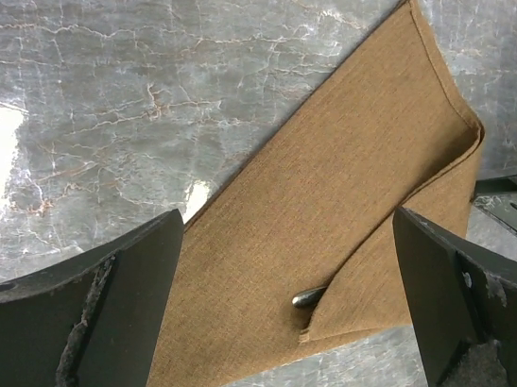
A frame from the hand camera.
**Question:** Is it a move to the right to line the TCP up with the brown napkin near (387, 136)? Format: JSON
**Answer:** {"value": true}

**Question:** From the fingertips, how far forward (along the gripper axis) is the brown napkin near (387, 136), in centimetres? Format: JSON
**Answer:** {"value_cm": 17.1}

